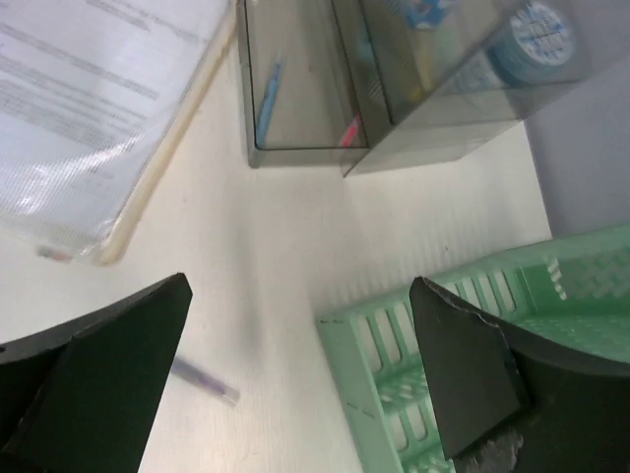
distance camera to the surface at [252, 75] (centimeters): 39.6
camera-to-surface at [120, 350] distance (centimeters): 9.9
distance from camera to the surface at [523, 165] (centimeters): 49.0
which nearer the surface at [518, 101] or the surface at [136, 445]: surface at [136, 445]
the surface at [263, 417] camera depth (centimeters): 34.6
straight-line distance the surface at [518, 101] to the surface at [263, 417] (centimeters): 35.0
distance camera to the surface at [593, 339] (centimeters): 36.2
